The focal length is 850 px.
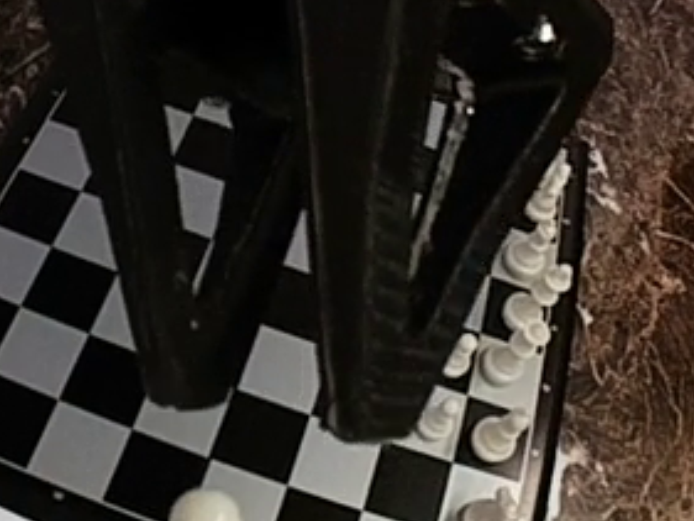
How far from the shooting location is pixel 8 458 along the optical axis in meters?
0.302

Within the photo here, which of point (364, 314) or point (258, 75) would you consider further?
point (258, 75)

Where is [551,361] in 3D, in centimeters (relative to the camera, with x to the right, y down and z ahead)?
(9.5, 4.7, 38.5)

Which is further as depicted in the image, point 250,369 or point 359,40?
point 250,369

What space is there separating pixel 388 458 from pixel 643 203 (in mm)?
229

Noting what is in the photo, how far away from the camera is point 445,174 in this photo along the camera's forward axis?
0.138 meters

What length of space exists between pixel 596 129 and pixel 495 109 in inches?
14.93

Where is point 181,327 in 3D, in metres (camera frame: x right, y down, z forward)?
(-0.027, 0.011, 0.135)

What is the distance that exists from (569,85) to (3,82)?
0.351 metres

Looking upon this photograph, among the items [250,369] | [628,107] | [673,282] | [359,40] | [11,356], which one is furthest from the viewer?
[628,107]

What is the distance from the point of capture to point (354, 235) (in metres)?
0.108

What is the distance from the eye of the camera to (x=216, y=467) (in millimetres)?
322

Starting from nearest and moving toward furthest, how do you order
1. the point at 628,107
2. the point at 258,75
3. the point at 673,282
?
1. the point at 258,75
2. the point at 673,282
3. the point at 628,107

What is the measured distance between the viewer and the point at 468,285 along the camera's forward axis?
0.127 meters

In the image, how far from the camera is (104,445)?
1.033ft

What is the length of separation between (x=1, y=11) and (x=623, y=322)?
0.376m

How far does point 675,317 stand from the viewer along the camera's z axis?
17.15 inches

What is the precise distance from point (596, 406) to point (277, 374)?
6.27 inches

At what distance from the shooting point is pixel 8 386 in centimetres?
31.5

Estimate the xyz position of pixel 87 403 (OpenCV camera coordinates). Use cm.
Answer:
(-10.1, 5.8, 32.1)

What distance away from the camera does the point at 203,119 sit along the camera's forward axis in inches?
15.94

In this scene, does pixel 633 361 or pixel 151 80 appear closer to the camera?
pixel 151 80

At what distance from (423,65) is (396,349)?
38mm
